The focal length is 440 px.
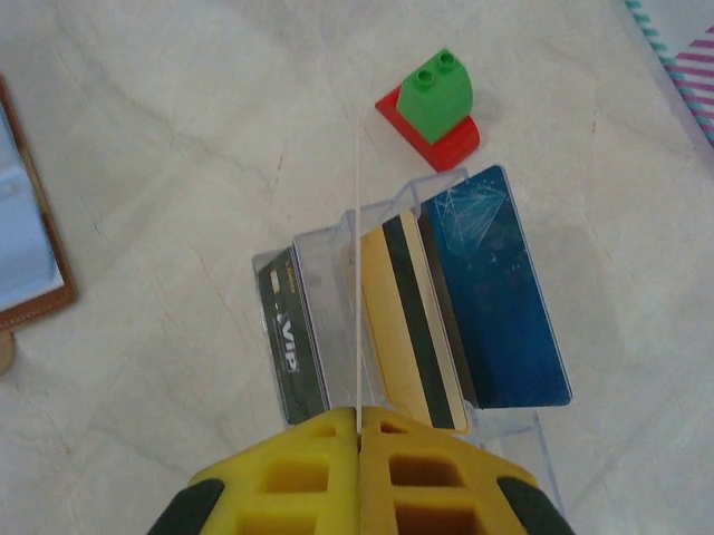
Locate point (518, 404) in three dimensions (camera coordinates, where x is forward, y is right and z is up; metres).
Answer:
(0.153, 0.058, -0.047)

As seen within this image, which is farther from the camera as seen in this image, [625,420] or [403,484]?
[625,420]

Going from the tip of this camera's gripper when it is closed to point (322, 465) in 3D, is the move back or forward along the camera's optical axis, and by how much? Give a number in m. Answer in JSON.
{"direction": "back", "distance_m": 0.022}

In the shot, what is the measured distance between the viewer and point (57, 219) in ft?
0.847

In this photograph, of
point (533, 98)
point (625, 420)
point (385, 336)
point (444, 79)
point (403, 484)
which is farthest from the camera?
point (533, 98)

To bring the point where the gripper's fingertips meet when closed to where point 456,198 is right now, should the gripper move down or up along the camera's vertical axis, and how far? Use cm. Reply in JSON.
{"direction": "up", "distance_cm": 6.2}

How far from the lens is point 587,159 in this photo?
280mm

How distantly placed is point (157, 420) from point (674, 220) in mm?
335

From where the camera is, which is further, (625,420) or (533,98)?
(533,98)

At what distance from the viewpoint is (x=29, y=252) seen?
0.245 m

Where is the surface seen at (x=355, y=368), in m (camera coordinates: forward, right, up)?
(0.200, 0.002, -0.045)

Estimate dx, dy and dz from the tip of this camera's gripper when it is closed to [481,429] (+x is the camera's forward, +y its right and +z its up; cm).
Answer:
(6.7, 4.6, -2.4)

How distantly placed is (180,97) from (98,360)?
0.546ft

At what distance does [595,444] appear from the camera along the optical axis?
24.9cm

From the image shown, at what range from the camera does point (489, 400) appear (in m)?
0.162

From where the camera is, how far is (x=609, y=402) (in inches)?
9.98

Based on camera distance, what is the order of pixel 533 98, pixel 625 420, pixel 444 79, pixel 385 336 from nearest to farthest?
pixel 385 336 → pixel 444 79 → pixel 625 420 → pixel 533 98

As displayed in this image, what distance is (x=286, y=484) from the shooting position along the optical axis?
0.072m

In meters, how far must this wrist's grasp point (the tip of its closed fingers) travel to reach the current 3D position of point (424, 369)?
0.084

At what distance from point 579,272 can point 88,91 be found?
32.6cm

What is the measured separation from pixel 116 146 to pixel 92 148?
1.5 cm

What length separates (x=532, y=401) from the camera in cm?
14.9

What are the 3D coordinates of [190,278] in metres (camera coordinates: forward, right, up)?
(0.255, -0.094, -0.005)

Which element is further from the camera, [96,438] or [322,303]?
[96,438]

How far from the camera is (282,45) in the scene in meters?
0.285

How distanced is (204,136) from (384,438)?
245mm

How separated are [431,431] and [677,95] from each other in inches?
13.16
